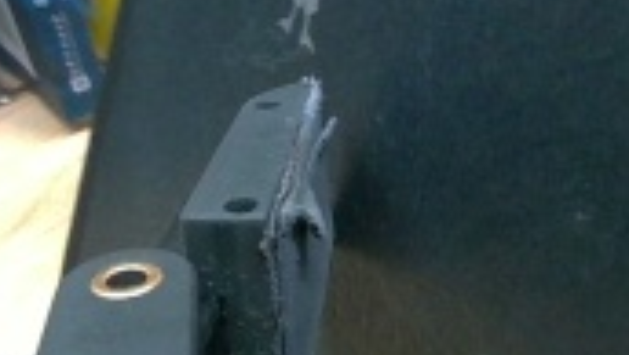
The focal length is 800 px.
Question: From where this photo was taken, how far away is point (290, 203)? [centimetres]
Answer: Point (290, 203) sits about 8.5 cm away.

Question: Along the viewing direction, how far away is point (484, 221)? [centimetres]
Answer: Maybe 9.2 cm.

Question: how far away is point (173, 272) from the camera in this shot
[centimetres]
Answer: 7.6 cm or so.

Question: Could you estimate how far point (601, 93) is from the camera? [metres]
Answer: The depth is 0.080 m.

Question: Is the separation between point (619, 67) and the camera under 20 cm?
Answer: Yes.

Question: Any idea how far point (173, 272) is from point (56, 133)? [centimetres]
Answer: About 20.9 cm, straight-line.

